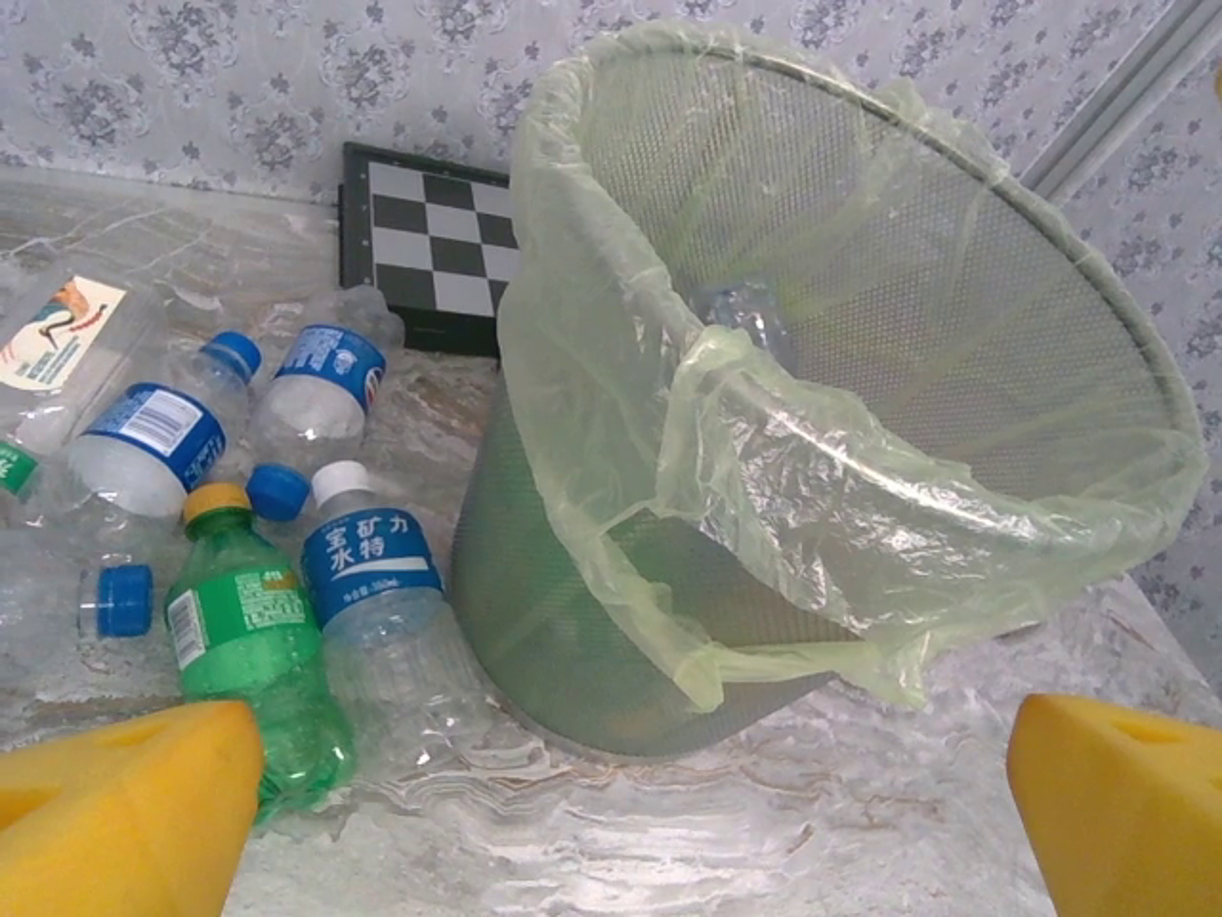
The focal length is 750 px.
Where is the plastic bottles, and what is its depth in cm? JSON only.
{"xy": [373, 574], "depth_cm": 35.5}
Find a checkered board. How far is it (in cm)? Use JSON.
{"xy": [430, 239], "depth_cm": 55.2}
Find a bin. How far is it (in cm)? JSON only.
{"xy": [573, 631], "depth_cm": 31.4}
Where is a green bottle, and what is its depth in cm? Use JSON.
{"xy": [239, 640], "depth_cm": 31.7}
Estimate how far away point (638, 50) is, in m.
0.291
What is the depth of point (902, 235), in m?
0.379
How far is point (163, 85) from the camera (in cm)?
51.0
